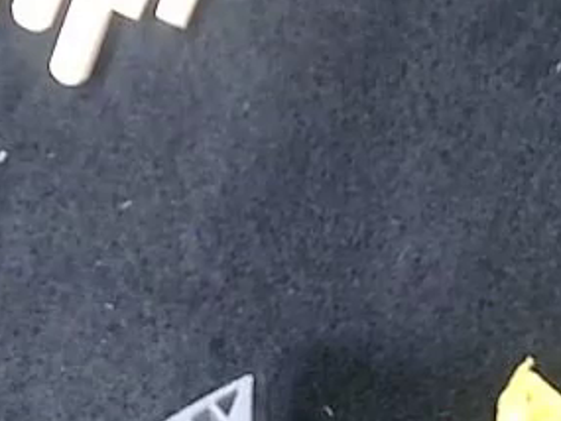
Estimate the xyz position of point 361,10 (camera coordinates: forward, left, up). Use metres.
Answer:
(0.127, -0.011, 0.028)

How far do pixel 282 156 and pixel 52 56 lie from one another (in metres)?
0.04

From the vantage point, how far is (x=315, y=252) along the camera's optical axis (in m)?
0.13

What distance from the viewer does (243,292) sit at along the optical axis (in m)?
0.13

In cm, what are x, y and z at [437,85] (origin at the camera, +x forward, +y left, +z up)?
(12.5, -2.2, 1.7)

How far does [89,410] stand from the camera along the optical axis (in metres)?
0.13

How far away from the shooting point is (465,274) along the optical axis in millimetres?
124

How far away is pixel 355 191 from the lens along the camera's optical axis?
12.7cm

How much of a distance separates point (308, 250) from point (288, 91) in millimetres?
23

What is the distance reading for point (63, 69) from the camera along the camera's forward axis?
0.13 m

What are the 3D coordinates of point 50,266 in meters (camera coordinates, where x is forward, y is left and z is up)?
(0.134, 0.034, -0.008)

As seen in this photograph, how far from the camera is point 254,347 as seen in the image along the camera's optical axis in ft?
0.42

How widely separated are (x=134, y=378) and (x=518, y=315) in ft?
0.18

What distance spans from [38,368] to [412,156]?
0.209 feet

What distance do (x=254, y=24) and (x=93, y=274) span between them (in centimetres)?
4.3

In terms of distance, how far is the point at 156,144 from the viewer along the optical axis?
0.13 meters

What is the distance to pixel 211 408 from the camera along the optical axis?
113 millimetres

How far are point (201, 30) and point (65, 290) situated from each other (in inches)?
1.70
